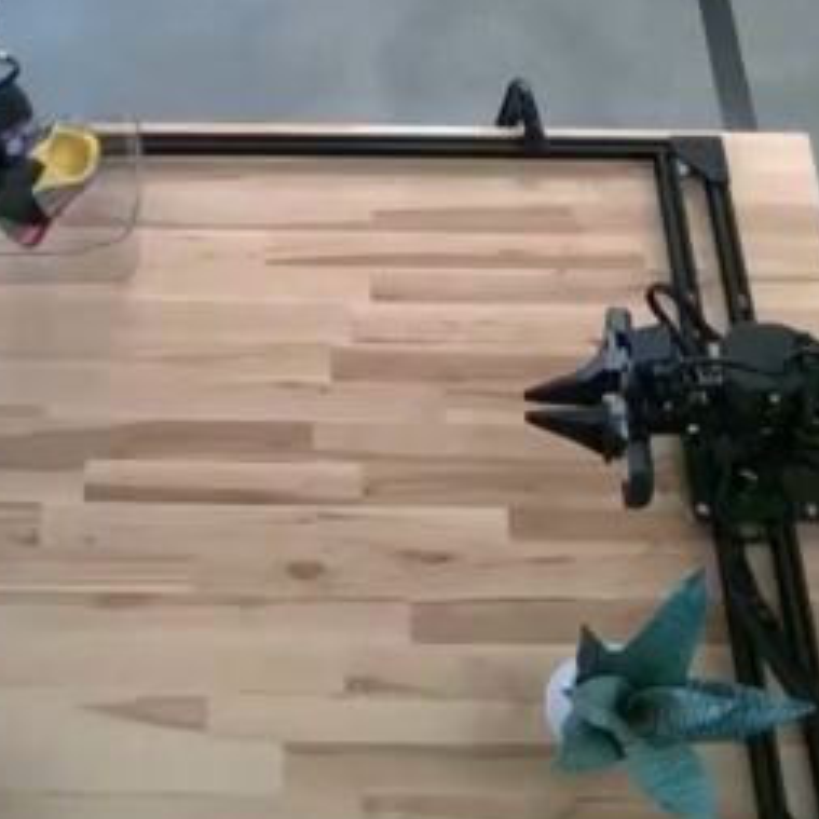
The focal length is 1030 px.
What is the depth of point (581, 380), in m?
0.904
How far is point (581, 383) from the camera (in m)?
0.908
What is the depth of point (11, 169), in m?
0.913
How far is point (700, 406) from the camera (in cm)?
85.0
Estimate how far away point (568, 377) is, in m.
0.911
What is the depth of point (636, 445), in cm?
83.3
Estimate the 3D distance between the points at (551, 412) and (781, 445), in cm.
20.4
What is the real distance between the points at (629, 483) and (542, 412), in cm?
10.2
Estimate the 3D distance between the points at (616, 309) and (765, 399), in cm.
16.4
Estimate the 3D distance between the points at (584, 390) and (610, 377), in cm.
2.5
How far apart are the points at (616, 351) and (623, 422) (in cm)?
6.9
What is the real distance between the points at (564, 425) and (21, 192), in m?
0.519
